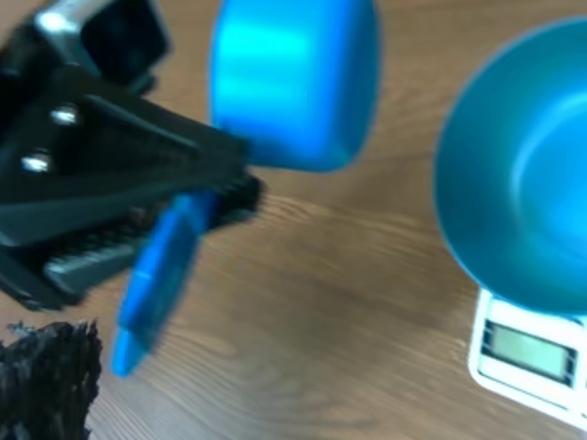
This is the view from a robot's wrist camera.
[request] Someone directly in front of the camera, looking back at it, wants to face the scale at [545, 358]. Should they turn left or right?
[reply] Left.
[request] If the scale at [545, 358] were pushed sideways toward the image's middle, would it go left or right?
[reply] Left.
